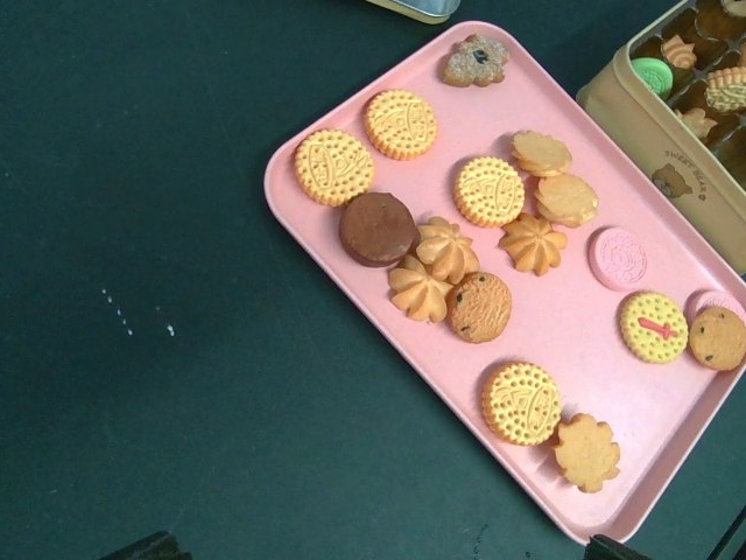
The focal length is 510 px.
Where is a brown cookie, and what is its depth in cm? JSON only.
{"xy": [478, 300], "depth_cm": 29.8}
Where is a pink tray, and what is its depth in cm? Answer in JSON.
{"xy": [656, 401], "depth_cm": 32.5}
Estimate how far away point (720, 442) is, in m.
0.330
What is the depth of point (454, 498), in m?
0.283
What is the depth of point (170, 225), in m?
0.286
